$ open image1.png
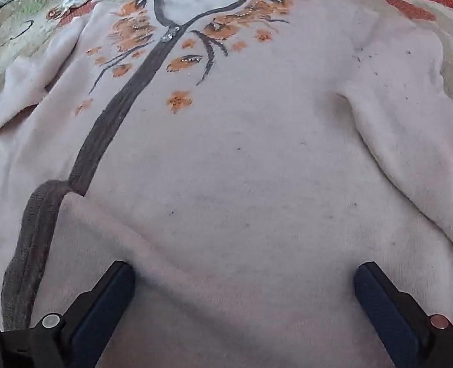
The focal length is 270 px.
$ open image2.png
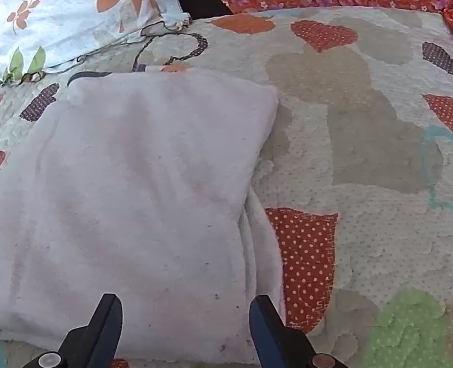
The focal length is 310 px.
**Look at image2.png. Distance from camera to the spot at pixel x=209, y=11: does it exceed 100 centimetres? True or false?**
False

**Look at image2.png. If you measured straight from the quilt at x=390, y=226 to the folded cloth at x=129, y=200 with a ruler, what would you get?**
The distance is about 17.4 centimetres.

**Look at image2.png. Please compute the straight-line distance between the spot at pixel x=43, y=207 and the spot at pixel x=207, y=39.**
The distance is about 30.7 centimetres.

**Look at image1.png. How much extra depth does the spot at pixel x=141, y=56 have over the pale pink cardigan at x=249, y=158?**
Around 7.4 centimetres deeper.

